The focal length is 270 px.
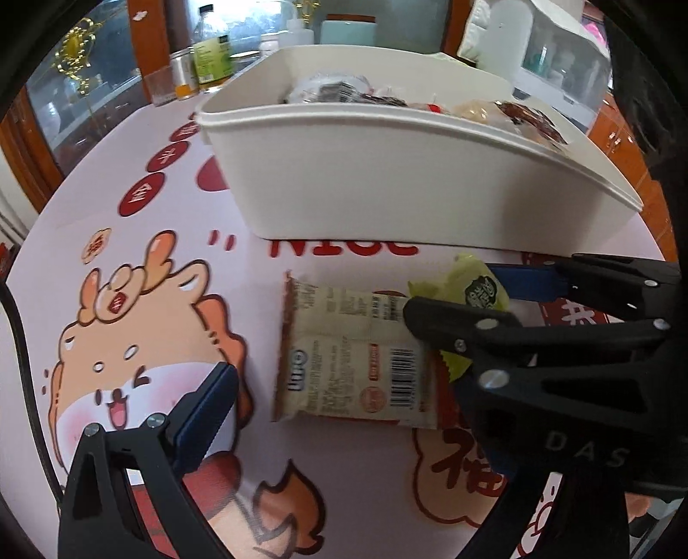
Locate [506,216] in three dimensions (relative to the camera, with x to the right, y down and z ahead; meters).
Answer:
(0.097, -0.045, 0.130)

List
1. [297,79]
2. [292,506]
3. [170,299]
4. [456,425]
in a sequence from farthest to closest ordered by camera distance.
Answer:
[297,79] → [170,299] → [456,425] → [292,506]

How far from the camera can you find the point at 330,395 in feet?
0.330

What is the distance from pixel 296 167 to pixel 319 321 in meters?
0.069

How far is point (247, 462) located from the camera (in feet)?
0.315

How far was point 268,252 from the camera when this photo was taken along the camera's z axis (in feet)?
0.507

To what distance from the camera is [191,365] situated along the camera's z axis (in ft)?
0.384

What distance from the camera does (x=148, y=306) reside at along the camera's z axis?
0.433ft

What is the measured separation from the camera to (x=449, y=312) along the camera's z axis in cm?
9.2

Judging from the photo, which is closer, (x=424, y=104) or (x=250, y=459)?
(x=250, y=459)

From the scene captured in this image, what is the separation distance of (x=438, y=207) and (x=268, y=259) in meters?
0.101

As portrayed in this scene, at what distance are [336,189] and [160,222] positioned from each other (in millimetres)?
148

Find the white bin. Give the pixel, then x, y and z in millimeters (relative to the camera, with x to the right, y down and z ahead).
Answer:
(387, 185), at (21, -50, 117)

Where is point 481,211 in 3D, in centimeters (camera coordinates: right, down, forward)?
(7.8, -4.5, 12.8)

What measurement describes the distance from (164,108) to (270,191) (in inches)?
19.06

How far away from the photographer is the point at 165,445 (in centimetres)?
5.6

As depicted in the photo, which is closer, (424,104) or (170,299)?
(170,299)

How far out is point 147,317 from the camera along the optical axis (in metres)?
0.128
